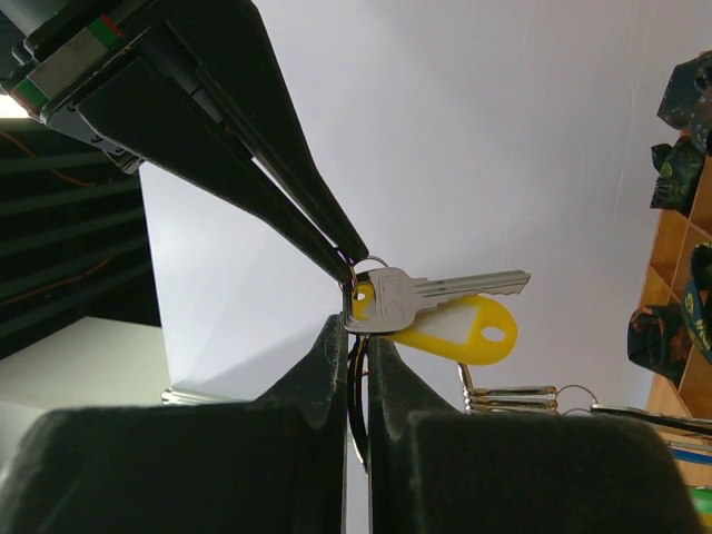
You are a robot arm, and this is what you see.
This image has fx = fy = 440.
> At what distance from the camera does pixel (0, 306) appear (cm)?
172.5 cm
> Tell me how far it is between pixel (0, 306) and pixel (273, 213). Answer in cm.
215.9 cm
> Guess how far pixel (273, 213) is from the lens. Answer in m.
0.118 m
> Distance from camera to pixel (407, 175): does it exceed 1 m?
nope
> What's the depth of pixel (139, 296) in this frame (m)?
2.373 m
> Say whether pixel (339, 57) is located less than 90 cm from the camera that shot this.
yep
